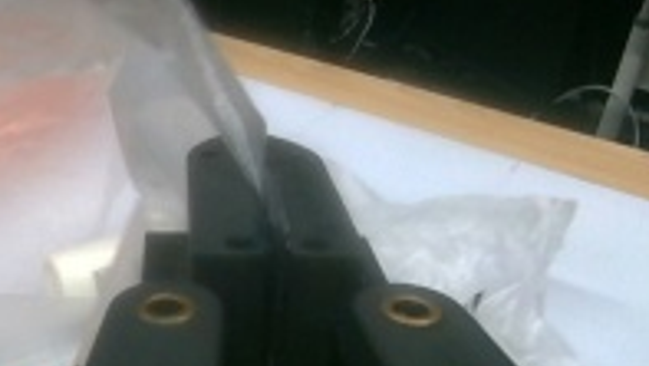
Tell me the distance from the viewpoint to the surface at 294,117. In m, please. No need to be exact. ~0.46 m
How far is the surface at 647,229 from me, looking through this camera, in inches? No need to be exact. ~15 in
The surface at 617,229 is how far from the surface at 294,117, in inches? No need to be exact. ~8 in
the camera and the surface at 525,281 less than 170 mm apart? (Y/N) N
